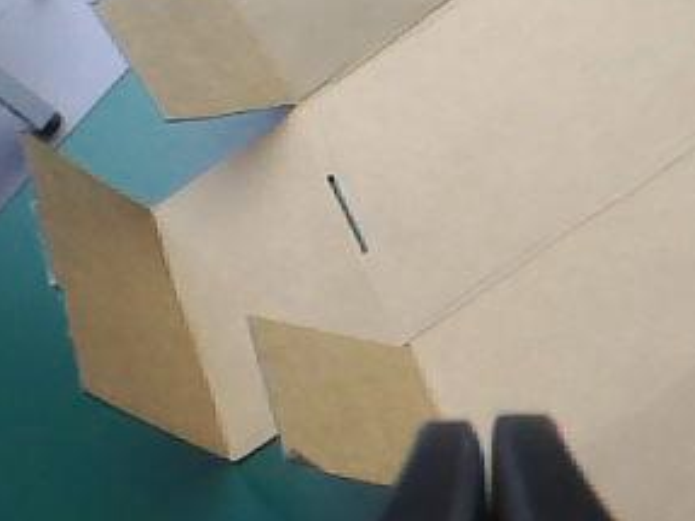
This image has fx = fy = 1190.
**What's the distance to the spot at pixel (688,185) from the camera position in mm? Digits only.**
530

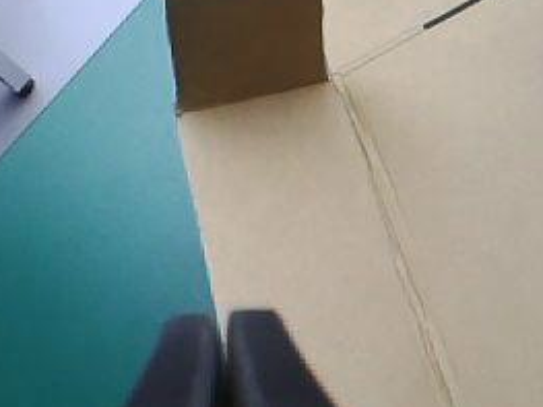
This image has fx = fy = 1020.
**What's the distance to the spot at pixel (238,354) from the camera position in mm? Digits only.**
105

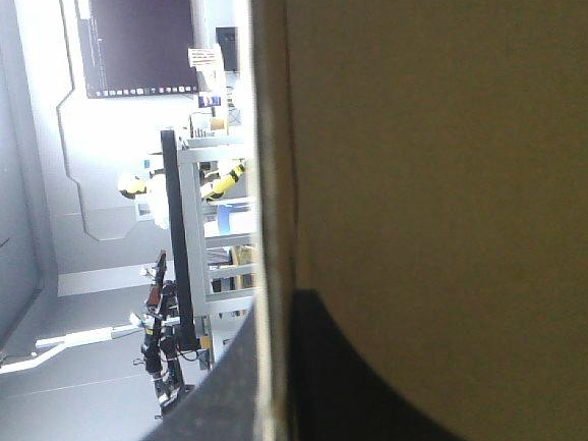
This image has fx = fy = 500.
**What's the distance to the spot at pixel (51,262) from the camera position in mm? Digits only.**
5291

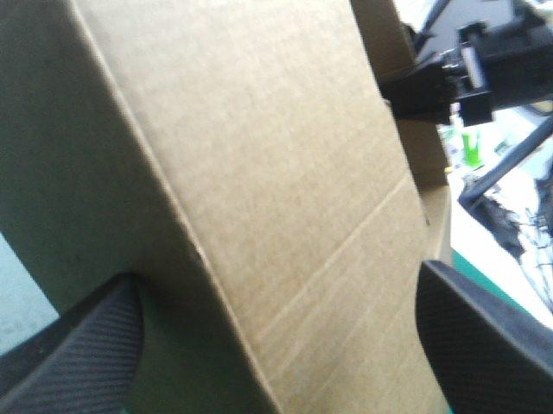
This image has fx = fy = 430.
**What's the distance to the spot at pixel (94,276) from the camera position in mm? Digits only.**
140

